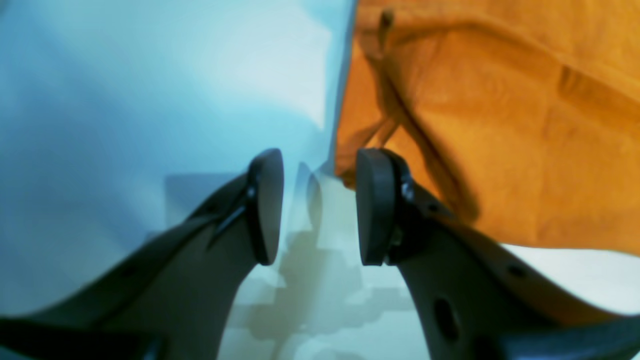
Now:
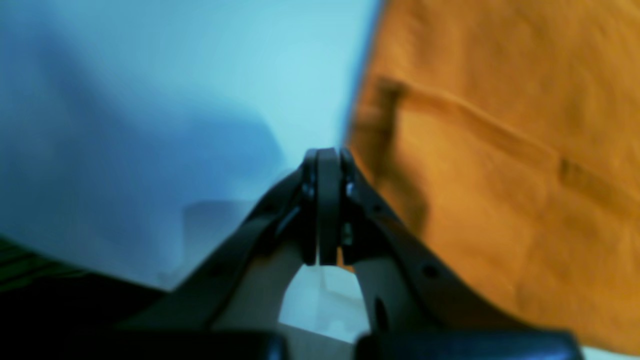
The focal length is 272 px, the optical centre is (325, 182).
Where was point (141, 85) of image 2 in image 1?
out of view
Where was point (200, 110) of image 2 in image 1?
out of view
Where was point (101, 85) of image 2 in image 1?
out of view
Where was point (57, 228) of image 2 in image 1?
out of view
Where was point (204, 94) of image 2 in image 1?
out of view
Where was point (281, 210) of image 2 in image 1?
on the gripper
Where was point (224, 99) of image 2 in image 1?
out of view
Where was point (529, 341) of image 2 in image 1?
on the gripper
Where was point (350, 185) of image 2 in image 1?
on the gripper
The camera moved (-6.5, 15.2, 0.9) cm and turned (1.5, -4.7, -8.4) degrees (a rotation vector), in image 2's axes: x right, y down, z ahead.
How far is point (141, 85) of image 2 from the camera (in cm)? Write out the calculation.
In image 1: out of view, so can't triangulate
Depth by eye ≈ 15.9 cm
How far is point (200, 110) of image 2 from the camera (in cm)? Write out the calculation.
In image 1: out of view, so can't triangulate
Depth by eye ≈ 15.7 cm
